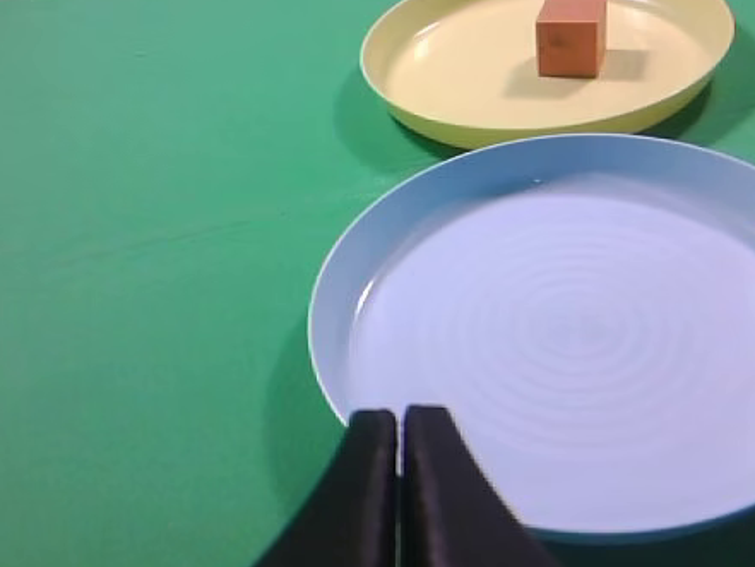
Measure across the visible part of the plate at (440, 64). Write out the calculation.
True span ≈ 19.5 cm
Opposite edges: (362, 67), (735, 29)
Span in the image = √((735 - 362)² + (67 - 29)²) = 375 px
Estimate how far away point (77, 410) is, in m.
0.329
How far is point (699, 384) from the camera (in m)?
0.292
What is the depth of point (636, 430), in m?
0.281
